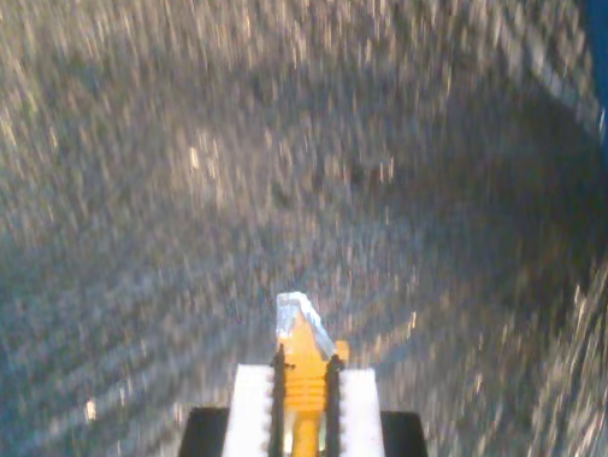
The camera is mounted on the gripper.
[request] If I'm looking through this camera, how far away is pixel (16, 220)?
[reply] Looks like 34 cm.
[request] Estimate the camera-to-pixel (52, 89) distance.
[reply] Around 34 cm.
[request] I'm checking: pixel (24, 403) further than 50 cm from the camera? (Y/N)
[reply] N
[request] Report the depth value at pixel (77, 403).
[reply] 34 cm.
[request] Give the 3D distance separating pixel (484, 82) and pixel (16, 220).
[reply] 24 cm
